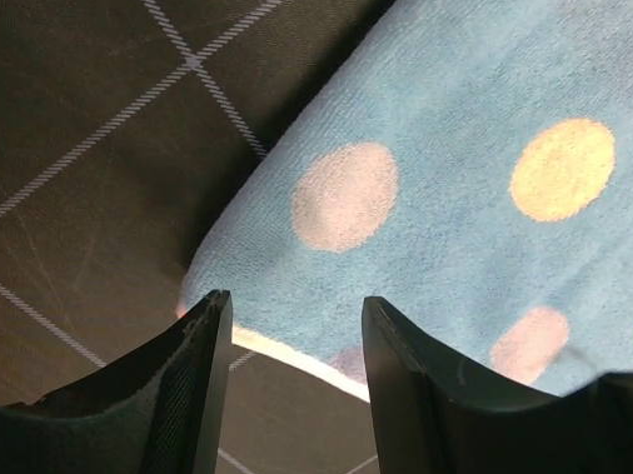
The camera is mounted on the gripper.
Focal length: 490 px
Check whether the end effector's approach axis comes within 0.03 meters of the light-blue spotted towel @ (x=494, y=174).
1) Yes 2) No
2)
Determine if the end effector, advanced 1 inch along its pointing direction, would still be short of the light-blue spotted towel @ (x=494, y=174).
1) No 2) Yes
2)
